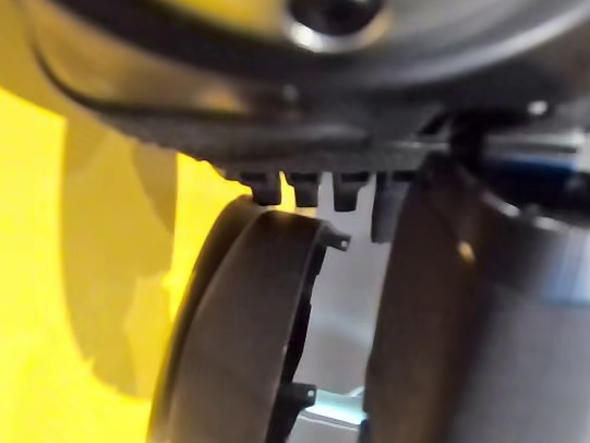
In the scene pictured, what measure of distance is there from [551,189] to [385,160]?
1.16 inches

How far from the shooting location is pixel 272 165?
0.244 ft

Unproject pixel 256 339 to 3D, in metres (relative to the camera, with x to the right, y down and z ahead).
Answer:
(-0.014, 0.043, 0.119)

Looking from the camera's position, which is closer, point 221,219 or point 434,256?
point 434,256

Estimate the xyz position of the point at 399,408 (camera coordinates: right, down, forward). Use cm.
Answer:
(2.0, 3.6, 5.9)

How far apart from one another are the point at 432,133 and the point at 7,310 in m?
0.091

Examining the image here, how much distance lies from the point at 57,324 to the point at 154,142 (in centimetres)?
5.4

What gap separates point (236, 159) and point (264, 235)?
0.081 meters

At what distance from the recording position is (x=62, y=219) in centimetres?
8.0

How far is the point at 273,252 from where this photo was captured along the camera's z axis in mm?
141

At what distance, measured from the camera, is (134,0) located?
4.4 cm

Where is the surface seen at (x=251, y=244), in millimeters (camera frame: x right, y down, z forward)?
(-19, 10, 144)

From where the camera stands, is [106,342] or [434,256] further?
[106,342]

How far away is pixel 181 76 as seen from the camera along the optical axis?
0.047m

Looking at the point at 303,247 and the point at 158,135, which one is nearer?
the point at 158,135

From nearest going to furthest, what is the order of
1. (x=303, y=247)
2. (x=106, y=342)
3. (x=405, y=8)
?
(x=405, y=8)
(x=106, y=342)
(x=303, y=247)

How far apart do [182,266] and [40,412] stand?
0.057 m

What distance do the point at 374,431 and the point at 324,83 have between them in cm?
7.2

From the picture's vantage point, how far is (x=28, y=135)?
0.227ft

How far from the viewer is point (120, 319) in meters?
0.104

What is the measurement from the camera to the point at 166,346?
12.5 cm

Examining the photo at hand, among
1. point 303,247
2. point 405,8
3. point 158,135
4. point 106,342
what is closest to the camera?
point 405,8

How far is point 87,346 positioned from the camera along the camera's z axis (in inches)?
3.69
